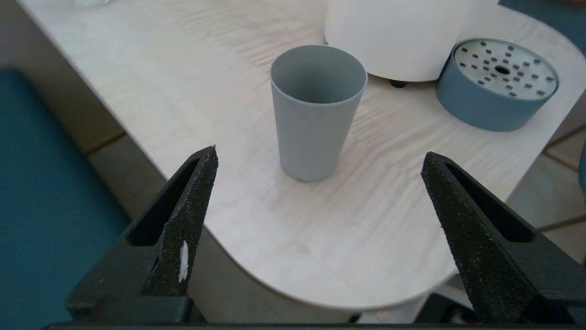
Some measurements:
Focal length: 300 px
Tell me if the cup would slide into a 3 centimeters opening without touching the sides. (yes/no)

no

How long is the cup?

13.4 centimeters

